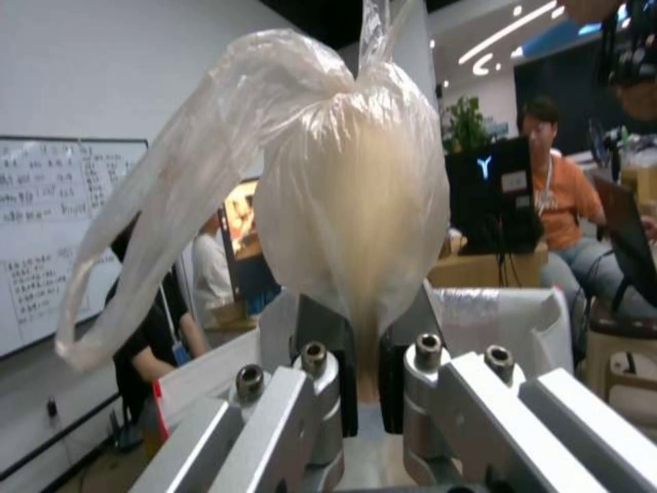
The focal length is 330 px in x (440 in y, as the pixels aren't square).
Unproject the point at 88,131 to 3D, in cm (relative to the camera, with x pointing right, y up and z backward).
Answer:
(-168.8, 63.2, -232.6)

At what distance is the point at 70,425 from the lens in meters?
2.16

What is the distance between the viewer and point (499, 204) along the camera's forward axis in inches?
56.77

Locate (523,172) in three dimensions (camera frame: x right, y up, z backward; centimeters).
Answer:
(81.7, 24.2, -137.5)

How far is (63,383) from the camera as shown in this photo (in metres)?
2.18

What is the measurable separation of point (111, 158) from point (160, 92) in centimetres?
72.3

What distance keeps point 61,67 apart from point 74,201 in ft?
2.28

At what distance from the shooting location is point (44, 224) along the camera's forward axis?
2005mm

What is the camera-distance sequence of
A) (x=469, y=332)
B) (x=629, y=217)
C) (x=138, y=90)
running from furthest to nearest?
(x=138, y=90)
(x=629, y=217)
(x=469, y=332)

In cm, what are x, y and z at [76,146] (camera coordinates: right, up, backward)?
(-167.9, 52.0, -220.6)

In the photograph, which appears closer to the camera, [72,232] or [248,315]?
[248,315]

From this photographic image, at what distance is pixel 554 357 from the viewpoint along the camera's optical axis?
232 mm

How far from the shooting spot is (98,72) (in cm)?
241.7

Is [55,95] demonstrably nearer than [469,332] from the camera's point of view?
No

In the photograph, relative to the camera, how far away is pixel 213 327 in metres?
1.55

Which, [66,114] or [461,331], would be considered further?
[66,114]

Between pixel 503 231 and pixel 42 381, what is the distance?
2730 mm

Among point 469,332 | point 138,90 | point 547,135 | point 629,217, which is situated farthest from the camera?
point 138,90

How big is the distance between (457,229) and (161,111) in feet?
8.38

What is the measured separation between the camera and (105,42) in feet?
8.13

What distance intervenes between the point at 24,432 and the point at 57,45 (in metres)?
1.86

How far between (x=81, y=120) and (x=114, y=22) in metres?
0.70

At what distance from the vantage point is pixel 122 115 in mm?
2552
